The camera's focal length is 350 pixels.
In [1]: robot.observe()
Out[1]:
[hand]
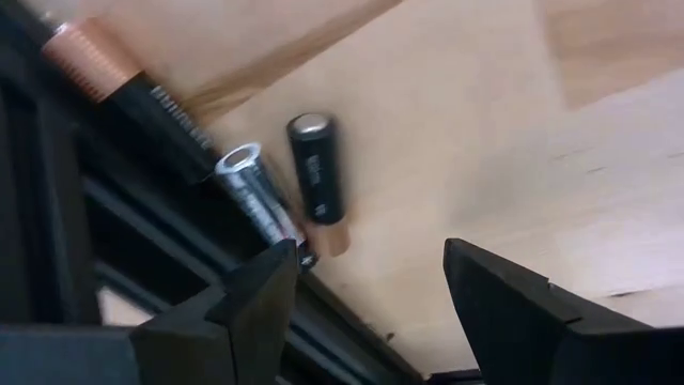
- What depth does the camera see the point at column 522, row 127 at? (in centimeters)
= 9.0
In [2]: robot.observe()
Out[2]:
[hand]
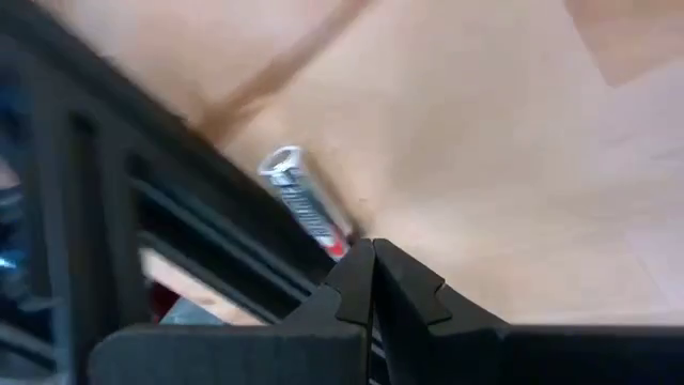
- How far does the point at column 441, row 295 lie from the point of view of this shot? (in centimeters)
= 6.9
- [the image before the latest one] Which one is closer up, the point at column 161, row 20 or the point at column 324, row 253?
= point at column 161, row 20
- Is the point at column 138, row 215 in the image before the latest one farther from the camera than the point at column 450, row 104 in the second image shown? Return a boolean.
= true
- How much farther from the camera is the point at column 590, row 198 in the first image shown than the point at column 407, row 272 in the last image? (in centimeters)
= 2.2
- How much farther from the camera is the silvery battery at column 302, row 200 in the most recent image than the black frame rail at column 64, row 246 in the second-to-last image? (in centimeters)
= 3.7
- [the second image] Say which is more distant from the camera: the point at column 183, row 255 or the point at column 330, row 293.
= point at column 183, row 255
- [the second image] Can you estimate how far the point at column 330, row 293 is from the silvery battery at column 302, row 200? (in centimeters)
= 4.9
